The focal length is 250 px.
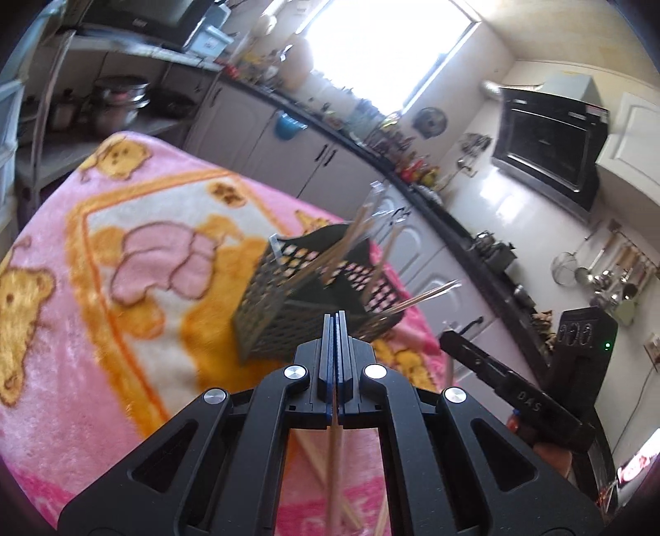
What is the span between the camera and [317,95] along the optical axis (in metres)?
1.692

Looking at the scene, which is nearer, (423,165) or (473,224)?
(473,224)

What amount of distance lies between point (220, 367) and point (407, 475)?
0.781 feet

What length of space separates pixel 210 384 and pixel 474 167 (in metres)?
2.083

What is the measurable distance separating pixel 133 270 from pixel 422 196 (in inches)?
52.35

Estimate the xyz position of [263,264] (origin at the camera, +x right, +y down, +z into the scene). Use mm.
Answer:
(-65, 1, 244)

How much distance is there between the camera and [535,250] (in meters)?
1.016

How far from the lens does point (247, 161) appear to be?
56.51 inches

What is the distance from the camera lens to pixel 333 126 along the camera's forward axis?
1.653m

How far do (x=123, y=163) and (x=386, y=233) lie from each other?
1219 millimetres

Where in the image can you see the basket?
(288, 301)

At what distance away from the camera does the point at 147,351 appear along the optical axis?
0.614 feet

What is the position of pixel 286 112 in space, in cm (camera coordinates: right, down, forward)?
(-24.7, -87.0, 127.2)

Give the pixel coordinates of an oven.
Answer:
(548, 148)

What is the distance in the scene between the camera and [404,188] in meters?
1.311

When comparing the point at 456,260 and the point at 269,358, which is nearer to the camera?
the point at 269,358

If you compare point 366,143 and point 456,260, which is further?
point 366,143

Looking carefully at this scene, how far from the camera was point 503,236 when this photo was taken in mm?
1242

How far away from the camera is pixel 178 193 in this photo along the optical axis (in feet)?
1.281
